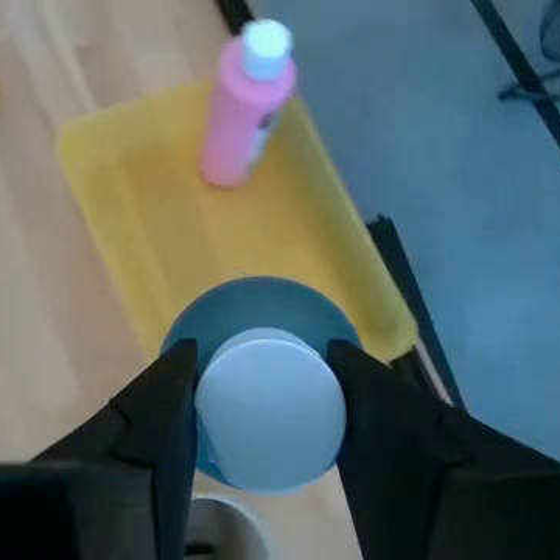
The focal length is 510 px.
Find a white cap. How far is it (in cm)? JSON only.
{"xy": [268, 39], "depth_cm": 28.5}
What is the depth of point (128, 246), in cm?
41.7
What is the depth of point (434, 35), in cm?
162.1
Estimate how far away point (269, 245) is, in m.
0.435
